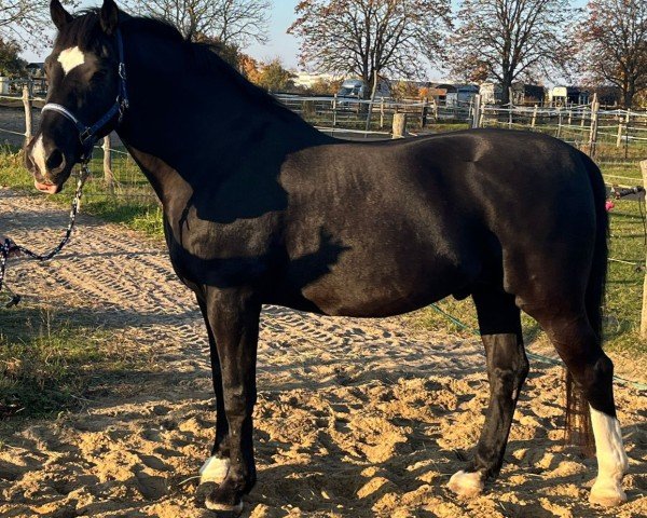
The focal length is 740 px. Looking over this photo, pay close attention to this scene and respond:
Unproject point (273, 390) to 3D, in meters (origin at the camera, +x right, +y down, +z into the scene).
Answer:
(-0.33, 0.86, 4.86)

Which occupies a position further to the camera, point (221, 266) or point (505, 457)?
point (505, 457)

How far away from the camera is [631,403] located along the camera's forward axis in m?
4.68

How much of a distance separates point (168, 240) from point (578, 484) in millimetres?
2297

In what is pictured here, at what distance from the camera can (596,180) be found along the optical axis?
3.49 meters

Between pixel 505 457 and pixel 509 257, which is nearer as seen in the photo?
pixel 509 257

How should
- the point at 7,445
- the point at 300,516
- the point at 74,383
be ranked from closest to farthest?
the point at 300,516 < the point at 7,445 < the point at 74,383

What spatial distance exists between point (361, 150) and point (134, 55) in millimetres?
1093

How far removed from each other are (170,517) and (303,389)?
1861 mm

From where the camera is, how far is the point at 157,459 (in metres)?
3.75

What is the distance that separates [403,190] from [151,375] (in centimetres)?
257

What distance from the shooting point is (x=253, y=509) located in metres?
3.26

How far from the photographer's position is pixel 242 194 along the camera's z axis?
3.21 meters

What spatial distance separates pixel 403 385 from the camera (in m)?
4.91

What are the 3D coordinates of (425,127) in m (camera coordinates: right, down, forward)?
(3.81, -4.90, 27.52)

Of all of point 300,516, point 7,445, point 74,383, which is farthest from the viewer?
point 74,383

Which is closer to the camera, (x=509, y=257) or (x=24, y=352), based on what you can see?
(x=509, y=257)

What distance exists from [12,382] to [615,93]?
39881 mm

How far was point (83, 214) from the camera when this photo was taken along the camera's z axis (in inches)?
446

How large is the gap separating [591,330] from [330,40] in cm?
3420

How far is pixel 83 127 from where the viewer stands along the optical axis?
3041 millimetres

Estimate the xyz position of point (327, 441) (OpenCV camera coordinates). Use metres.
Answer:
(0.02, 1.00, 4.04)

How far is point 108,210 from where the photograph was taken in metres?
11.5
